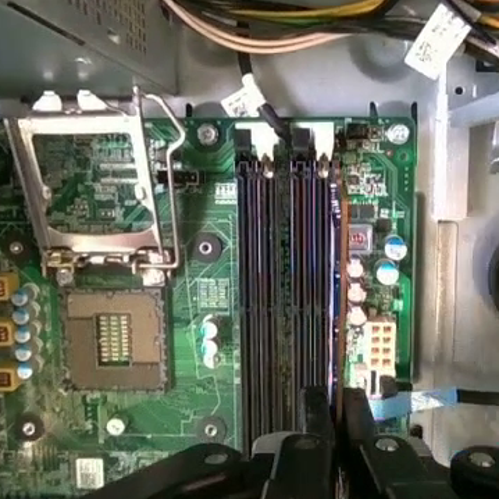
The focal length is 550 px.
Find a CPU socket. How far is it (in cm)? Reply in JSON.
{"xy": [117, 345], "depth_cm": 21.8}
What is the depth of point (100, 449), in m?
0.225
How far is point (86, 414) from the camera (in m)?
0.223
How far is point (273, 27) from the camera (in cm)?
20.0
